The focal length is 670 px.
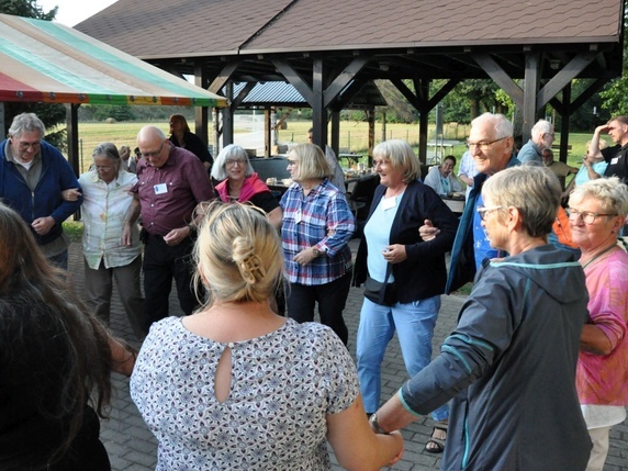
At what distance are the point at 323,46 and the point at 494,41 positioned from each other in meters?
2.37

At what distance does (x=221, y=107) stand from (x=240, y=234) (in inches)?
270

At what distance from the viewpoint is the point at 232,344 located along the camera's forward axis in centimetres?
163

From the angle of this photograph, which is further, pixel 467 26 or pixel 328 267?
pixel 467 26

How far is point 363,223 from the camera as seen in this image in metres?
4.29

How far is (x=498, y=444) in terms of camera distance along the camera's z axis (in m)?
1.98

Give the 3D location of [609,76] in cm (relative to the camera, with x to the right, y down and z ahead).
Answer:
(587, -316, 1329)

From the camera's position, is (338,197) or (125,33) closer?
(338,197)

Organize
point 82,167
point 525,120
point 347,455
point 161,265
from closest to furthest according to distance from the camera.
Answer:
point 347,455
point 161,265
point 525,120
point 82,167

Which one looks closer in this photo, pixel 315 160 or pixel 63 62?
pixel 315 160

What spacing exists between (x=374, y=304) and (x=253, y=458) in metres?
2.32

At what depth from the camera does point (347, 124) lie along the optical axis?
58119 millimetres

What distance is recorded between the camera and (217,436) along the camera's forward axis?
160cm

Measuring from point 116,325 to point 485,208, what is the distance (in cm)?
484

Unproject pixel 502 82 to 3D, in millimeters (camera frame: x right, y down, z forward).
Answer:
(2408, -1952, 8549)

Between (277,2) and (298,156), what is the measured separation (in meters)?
7.99

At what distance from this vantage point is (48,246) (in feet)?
16.8

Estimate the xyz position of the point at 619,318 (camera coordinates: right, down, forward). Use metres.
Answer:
(1.13, 0.31, 2.48)

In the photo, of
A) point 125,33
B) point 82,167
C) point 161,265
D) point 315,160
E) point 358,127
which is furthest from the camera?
point 358,127

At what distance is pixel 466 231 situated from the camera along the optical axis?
3.52 meters

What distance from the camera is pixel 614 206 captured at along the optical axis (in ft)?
8.59

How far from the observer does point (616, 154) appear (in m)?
8.15

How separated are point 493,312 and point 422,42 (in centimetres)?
726
